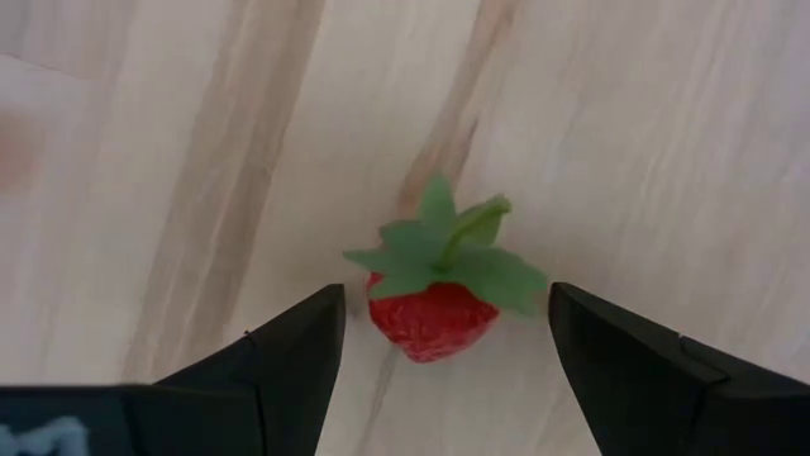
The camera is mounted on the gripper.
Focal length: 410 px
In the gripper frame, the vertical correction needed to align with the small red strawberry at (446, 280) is 1.6 cm up.
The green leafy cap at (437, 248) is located 2.5 cm from the end effector's fingertips.
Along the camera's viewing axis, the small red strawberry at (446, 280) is 8.4 cm out.
